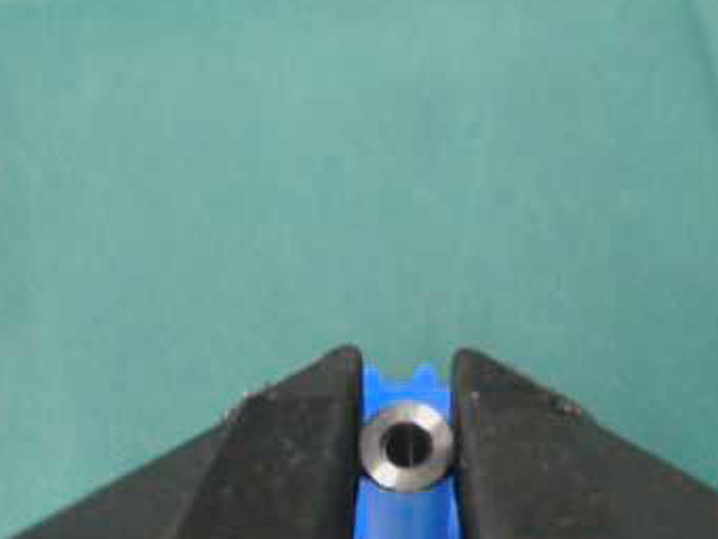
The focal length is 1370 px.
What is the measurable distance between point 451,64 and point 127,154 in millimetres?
72

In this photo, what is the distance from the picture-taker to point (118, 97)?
299 millimetres

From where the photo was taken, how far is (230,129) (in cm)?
29.3

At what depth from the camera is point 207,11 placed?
1.016 ft

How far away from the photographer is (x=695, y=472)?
24.6cm

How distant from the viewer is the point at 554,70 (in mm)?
295

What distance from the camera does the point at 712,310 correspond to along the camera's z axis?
263 millimetres

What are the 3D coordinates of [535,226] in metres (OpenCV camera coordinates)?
(0.036, -0.009, 0.275)

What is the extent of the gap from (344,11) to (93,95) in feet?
0.190

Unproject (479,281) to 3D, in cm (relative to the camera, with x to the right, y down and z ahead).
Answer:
(2.4, 0.2, 27.0)

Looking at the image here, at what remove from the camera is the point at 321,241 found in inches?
10.90

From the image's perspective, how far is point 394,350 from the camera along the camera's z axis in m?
0.263

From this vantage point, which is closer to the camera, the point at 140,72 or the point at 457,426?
the point at 457,426

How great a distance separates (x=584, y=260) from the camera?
27.1 cm

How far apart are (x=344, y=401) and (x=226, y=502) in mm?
28

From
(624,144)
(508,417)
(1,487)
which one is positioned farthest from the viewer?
(624,144)

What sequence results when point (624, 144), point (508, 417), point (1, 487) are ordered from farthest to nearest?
point (624, 144) > point (1, 487) > point (508, 417)

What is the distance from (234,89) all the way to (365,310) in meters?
0.062

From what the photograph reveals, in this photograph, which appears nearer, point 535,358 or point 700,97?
point 535,358

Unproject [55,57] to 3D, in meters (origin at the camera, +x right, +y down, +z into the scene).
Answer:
(-0.066, -0.046, 0.306)

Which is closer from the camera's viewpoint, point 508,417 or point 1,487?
point 508,417

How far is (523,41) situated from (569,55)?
0.42 inches
